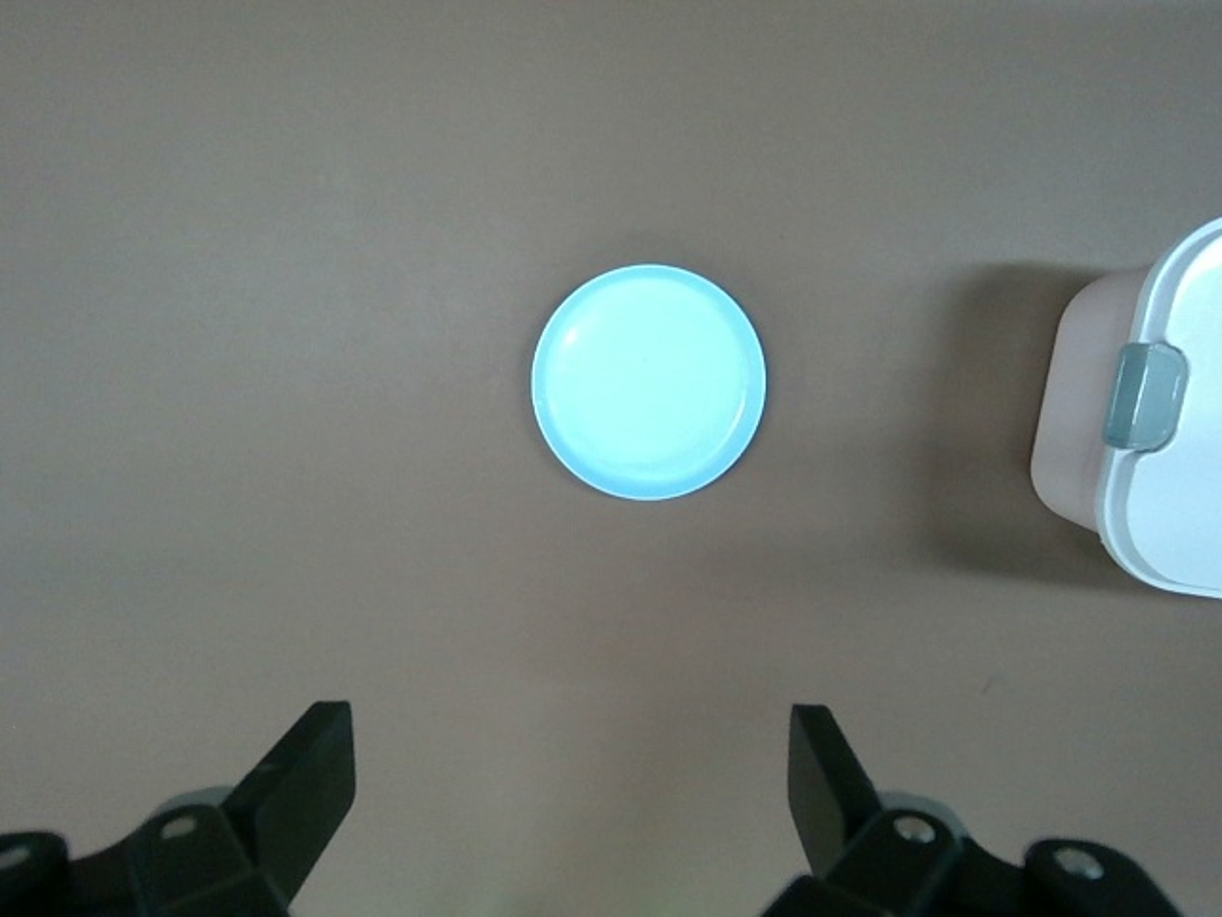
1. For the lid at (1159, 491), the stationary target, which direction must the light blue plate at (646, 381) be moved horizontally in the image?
right
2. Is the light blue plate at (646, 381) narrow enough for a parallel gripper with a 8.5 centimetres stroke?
no
